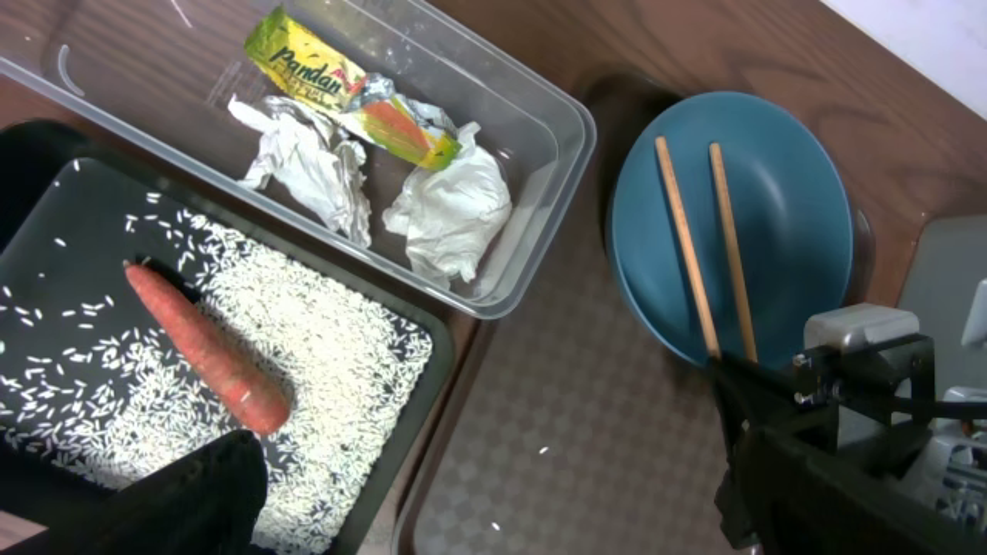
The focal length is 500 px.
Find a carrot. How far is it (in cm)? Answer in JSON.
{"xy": [252, 395], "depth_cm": 29.3}
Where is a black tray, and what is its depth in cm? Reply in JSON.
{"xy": [47, 494], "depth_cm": 27.6}
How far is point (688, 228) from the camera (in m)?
0.396
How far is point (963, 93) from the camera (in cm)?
48.5
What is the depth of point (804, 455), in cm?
7.8
